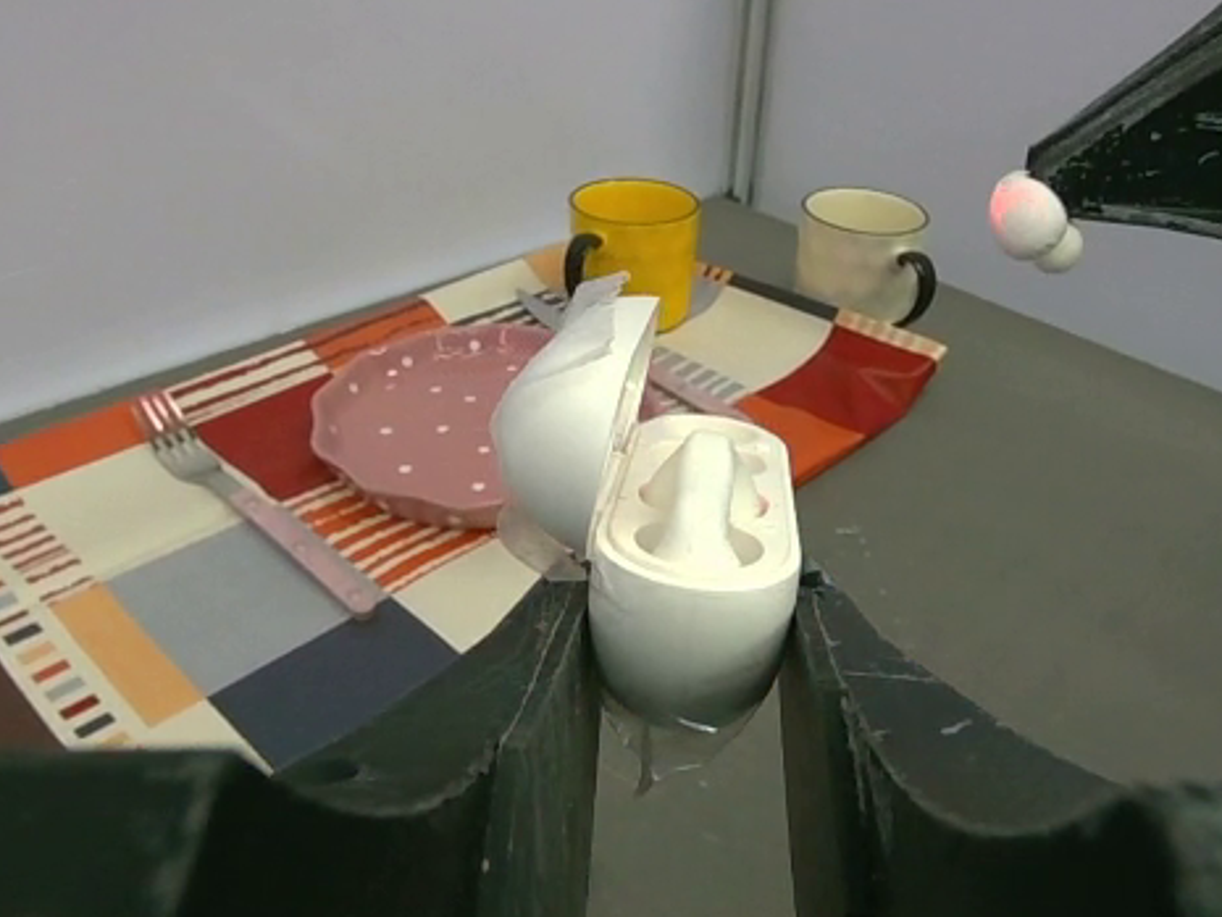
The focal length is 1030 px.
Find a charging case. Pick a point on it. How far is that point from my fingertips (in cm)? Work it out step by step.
Where the fingertips would meet: pixel (690, 578), depth ≈ 14.9 cm
Charging case: pixel (674, 503), depth ≈ 11.9 cm
Forward = object depth - fingertip depth = 11.9 - 14.9 = -3.0 cm
Right of the fingertips ≈ -0.2 cm
Down from the fingertips ≈ -1.3 cm
Distance = √(forward² + right² + down²) = √((-3.0)² + (-0.2)² + (-1.3)²) = 3.3 cm
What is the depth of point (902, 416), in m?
0.646
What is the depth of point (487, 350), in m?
0.661
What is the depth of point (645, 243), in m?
0.673
